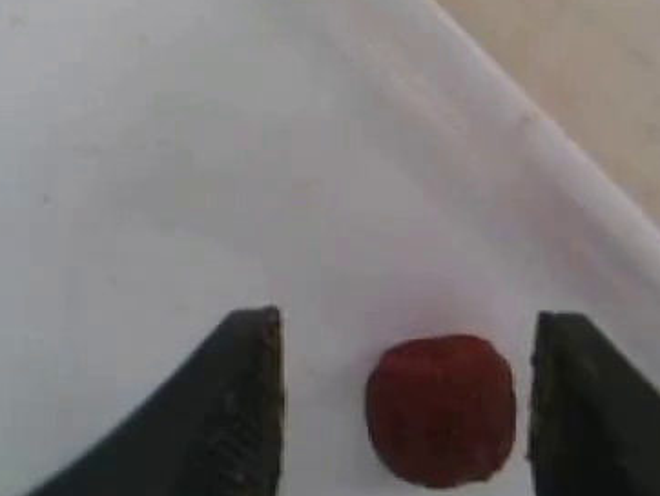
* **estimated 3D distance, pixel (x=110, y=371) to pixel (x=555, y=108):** 4 inches
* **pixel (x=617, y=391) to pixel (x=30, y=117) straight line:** 5 inches
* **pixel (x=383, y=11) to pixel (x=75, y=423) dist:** 4 inches
